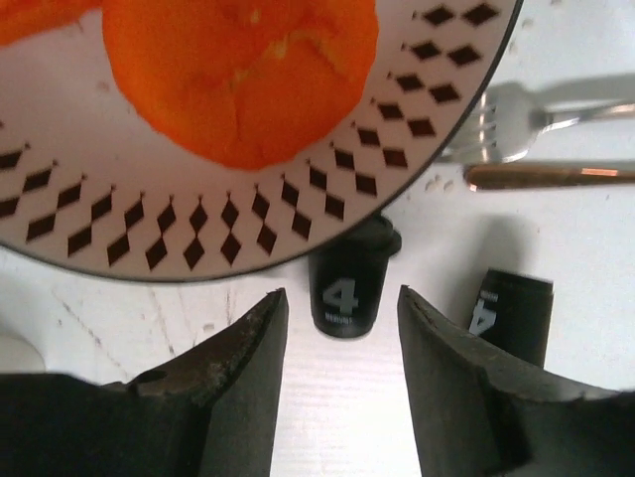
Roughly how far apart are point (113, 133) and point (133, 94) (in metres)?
0.05

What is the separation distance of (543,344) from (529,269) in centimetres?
3.3

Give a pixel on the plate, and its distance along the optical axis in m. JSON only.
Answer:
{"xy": [198, 233], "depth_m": 0.124}

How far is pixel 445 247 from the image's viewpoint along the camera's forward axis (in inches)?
6.14

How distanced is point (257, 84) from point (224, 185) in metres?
0.05

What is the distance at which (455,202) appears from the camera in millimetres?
152

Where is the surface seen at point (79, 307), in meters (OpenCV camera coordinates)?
(-0.096, 0.027, 0.154)

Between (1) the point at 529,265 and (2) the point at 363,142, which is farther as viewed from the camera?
(1) the point at 529,265

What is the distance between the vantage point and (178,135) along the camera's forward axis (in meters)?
0.09

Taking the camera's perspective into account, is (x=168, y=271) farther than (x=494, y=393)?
Yes

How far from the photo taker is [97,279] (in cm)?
15.2

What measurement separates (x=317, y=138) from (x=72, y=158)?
0.08 m

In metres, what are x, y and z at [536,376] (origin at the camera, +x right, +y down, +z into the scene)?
(0.039, 0.024, 0.069)

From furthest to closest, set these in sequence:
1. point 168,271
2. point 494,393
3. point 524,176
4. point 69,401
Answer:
point 524,176, point 168,271, point 494,393, point 69,401

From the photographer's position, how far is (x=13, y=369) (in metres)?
0.15

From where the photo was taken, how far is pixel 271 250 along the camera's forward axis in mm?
118

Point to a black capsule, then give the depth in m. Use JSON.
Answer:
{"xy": [345, 290], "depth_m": 0.139}

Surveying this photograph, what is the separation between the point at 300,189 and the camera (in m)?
0.13

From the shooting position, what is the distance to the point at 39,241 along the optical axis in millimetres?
113
